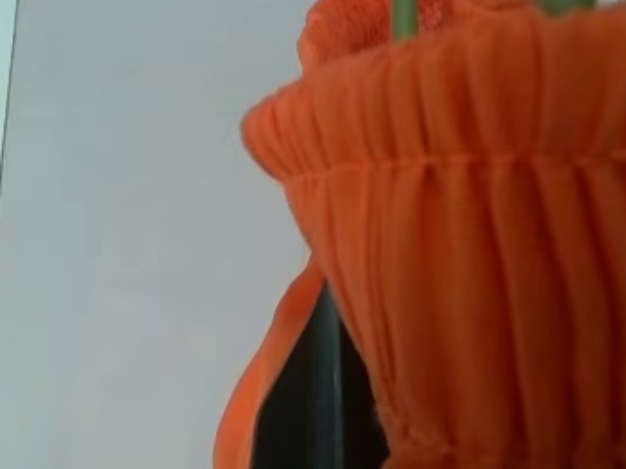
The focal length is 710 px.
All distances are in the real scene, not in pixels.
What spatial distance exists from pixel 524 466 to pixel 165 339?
0.768ft

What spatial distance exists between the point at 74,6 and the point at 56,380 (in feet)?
0.723

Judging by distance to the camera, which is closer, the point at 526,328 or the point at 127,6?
the point at 526,328

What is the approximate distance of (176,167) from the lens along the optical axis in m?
0.320

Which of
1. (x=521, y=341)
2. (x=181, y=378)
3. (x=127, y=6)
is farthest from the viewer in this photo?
(x=127, y=6)

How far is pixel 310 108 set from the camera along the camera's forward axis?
0.074m

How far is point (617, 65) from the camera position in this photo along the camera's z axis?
0.068 meters

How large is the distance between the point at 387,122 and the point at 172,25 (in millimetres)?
319

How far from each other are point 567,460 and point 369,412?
20 mm

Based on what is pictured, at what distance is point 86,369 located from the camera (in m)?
0.290

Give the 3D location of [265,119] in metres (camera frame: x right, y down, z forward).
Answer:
(-0.005, -0.013, 0.078)

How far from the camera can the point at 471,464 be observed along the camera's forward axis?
6.6 cm

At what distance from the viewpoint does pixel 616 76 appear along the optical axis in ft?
0.224

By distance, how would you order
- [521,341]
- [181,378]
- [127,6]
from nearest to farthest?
[521,341], [181,378], [127,6]

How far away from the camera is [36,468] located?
278 mm

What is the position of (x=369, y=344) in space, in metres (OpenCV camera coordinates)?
(0.006, 0.011, 0.071)

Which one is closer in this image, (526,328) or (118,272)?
(526,328)

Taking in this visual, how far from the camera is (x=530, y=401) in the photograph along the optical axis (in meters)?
0.066

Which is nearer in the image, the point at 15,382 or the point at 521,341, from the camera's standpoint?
the point at 521,341

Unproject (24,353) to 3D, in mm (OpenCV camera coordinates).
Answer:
(-124, 51, 303)

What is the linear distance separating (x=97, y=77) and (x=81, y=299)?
0.410 ft

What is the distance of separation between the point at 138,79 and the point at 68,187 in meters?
0.065

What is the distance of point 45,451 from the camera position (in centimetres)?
28.0
